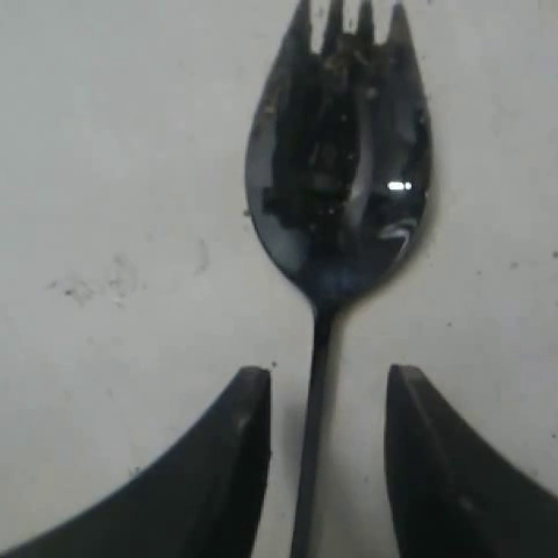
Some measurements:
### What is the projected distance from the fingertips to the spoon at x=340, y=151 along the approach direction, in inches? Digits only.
0.6

